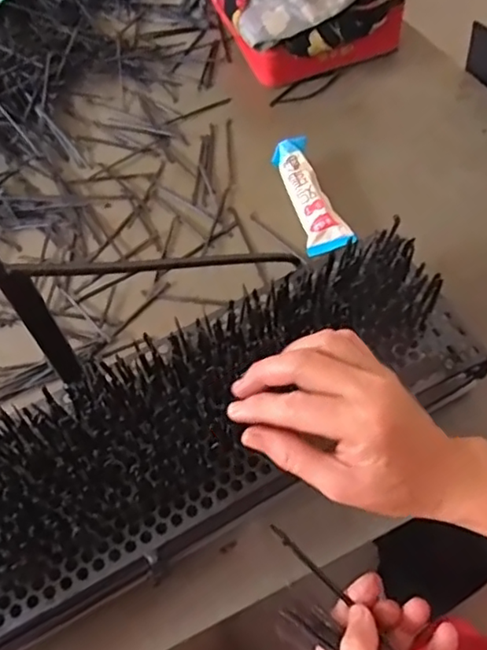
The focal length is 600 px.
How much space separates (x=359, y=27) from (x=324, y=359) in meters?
0.49

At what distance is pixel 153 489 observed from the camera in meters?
0.42

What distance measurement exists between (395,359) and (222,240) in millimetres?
245

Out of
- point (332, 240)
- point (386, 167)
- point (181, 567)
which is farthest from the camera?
point (386, 167)

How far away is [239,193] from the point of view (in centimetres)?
65.8

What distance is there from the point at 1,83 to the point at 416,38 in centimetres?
53.3

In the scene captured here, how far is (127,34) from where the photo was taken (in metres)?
0.83

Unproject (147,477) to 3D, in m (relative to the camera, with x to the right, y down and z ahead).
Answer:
(-0.069, 0.108, 0.428)

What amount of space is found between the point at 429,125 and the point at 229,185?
24.9cm

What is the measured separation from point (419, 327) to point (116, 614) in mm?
320

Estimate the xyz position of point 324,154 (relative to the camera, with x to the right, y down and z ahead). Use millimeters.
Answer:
(93, -196, 682)

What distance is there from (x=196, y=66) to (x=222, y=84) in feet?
0.18

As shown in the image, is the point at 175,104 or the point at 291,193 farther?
the point at 175,104

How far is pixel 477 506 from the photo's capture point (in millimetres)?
338

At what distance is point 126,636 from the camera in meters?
0.46

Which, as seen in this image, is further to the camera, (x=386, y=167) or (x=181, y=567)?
(x=386, y=167)

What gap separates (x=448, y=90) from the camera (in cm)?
73.9

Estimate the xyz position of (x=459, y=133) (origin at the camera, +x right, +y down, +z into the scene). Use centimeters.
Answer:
(24.9, -22.1, 69.0)

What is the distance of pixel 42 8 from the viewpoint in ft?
2.79

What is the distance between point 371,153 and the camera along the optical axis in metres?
0.68

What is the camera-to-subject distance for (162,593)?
0.47 m

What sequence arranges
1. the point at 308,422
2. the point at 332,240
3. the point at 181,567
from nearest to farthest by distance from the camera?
the point at 308,422 < the point at 181,567 < the point at 332,240

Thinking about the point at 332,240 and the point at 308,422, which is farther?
the point at 332,240
